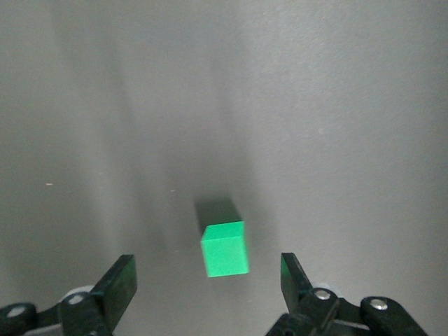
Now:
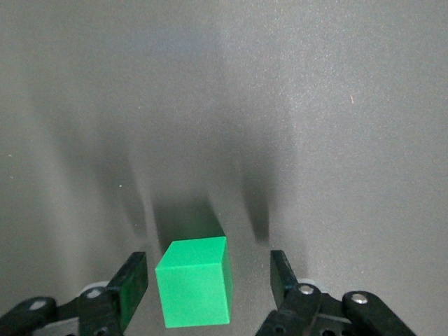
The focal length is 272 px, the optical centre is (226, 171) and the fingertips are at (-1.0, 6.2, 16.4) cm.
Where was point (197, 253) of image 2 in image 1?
[224, 231]
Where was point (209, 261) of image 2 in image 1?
[233, 235]
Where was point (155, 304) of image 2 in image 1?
[195, 266]
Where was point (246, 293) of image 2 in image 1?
[257, 257]
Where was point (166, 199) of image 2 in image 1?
[202, 197]
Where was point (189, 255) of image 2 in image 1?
[220, 232]
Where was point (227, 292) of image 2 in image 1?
[245, 254]
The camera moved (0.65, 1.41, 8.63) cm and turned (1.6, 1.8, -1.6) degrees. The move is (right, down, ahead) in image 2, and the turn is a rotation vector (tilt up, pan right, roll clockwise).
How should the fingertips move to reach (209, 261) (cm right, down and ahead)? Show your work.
In image 1: (233, 235)
Lens distortion: small
With the camera's turn undone = (233, 235) rotated by (-1.6, -1.8, 1.6) degrees = (223, 243)
Disparity in y = 243 - 261 = -18 px
Pixels from centre = 243 - 171 = 72 px
Depth = (focal length * move down - pixels from centre * move ahead) / disparity = (272 * 1.41 - 72 * 8.63) / (-18) = (383.52 - 621.36) / (-18) = -237.84 / (-18) = 13.2 cm
Right of the camera = (x - centre x) * depth / focal length = (209 - 226) * 13.2 / 272 = -0.8 cm
Down from the camera = (y - centre y) * depth / focal length = (261 - 171) * 13.2 / 272 = 4.4 cm
From the fingertips = (right, down, depth) - fingertips = (-0.8, 4.4, 13.2) - (-1.0, 6.2, 16.4) = (0.2, -1.8, -3.2) cm
Between the fingers? no
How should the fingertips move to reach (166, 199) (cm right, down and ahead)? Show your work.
In image 1: (202, 197)
Lens distortion: small, but the point shifts too little to triangulate reliably
Estimated depth: about 16.7 cm
Right of the camera = (x - centre x) * depth / focal length = (166 - 226) * 16.7 / 272 = -3.7 cm
Down from the camera = (y - centre y) * depth / focal length = (199 - 171) * 16.7 / 272 = 1.7 cm
From the fingertips = (right, down, depth) - fingertips = (-3.7, 1.7, 16.7) - (-1.0, 6.2, 16.4) = (-2.7, -4.5, 0.3) cm
Between the fingers? no
